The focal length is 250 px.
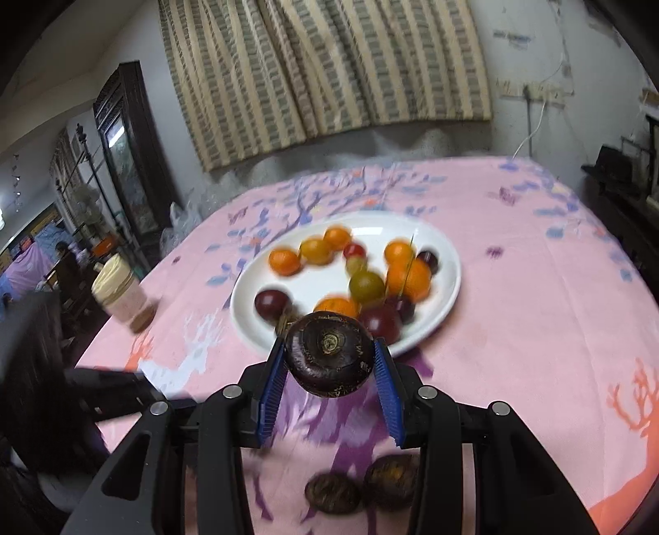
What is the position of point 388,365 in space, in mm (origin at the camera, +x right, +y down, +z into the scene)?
(23, 34, 97)

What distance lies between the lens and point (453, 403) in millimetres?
69

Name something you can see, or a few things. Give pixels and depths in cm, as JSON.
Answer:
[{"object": "round tabletop", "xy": [536, 296], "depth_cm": 19.6}, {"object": "lidded jar", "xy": [122, 294], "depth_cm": 30.1}, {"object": "dark purple fruit", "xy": [330, 354], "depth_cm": 10.8}]

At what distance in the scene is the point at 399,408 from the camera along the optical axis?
73 millimetres

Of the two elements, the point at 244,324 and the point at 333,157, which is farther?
the point at 333,157

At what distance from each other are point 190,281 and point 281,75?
858mm

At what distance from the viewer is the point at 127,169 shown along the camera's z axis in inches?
46.65

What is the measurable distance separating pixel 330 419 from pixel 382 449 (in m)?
0.05

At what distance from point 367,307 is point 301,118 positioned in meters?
0.95

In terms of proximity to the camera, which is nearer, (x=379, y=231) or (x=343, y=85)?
(x=379, y=231)

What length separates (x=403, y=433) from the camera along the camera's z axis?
6.4cm

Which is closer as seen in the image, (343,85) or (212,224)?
(212,224)

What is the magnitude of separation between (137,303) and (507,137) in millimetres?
1304

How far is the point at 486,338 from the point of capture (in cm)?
18.8

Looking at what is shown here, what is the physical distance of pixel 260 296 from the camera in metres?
0.25

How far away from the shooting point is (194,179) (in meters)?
1.35

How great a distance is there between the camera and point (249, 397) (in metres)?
0.08

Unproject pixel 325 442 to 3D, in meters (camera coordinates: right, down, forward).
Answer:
(-0.004, 0.123, 0.164)
